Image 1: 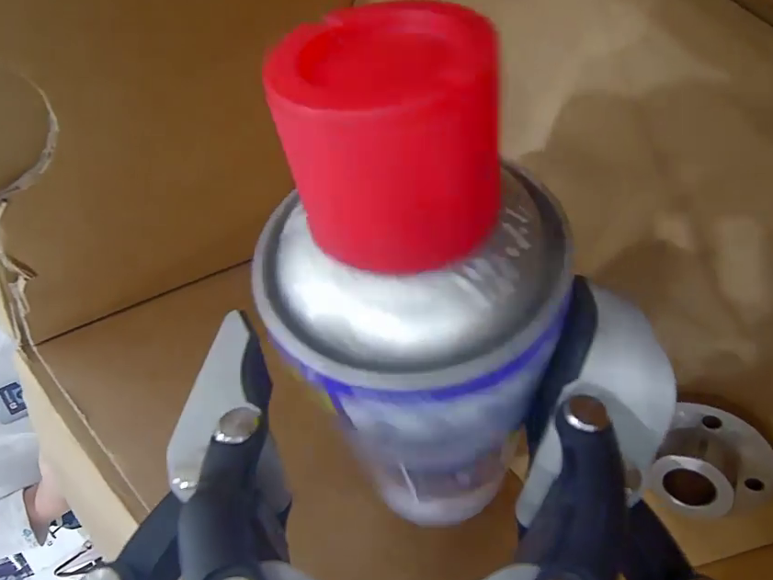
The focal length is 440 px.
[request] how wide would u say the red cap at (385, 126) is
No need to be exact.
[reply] Probably around 32 mm.
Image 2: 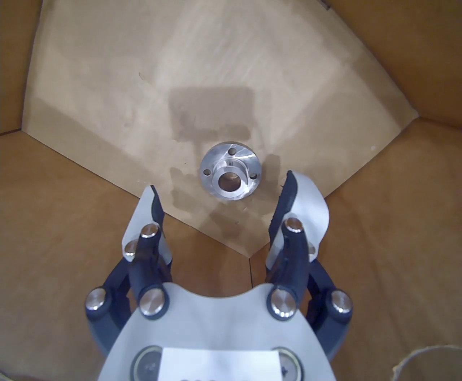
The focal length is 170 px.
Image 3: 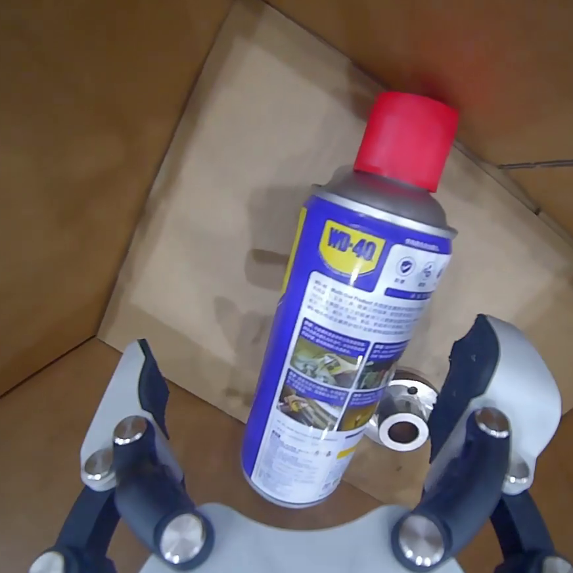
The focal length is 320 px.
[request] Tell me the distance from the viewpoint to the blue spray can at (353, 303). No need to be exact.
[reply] Around 115 mm.
